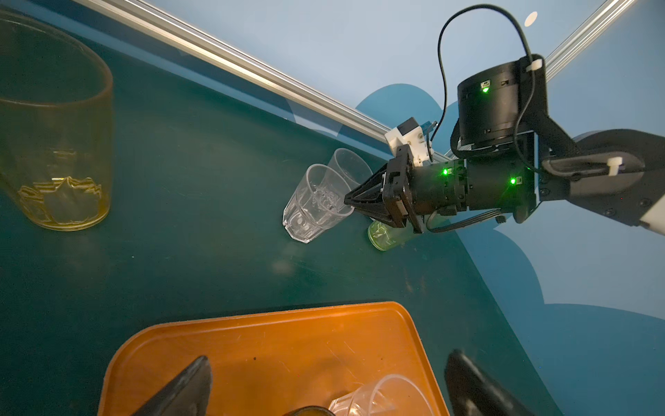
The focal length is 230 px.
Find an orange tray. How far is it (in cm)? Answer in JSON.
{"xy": [289, 360], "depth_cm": 26.0}
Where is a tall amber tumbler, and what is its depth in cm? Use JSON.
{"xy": [68, 106], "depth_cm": 14.0}
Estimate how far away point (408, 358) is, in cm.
35.3
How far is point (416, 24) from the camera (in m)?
0.460
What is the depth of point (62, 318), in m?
0.187
